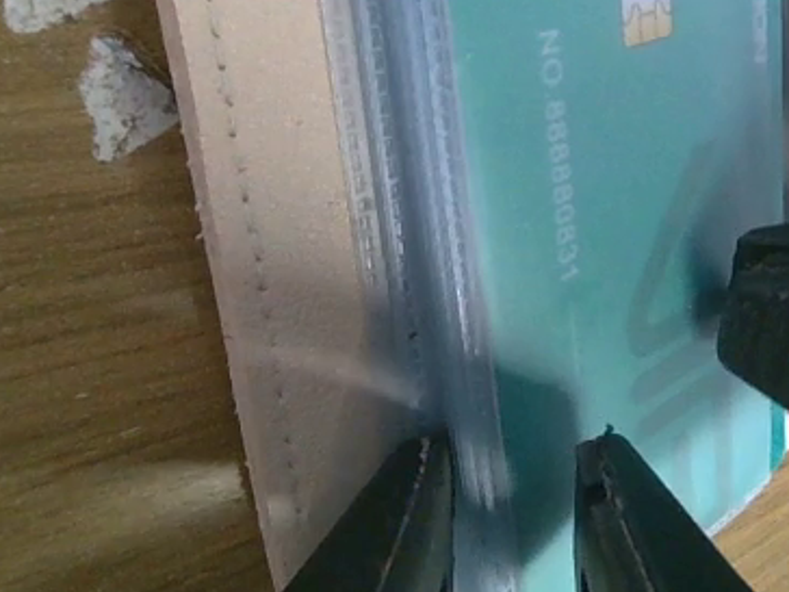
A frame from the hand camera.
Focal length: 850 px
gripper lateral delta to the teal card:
0.010 metres right
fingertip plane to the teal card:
0.018 metres
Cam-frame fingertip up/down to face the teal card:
Up
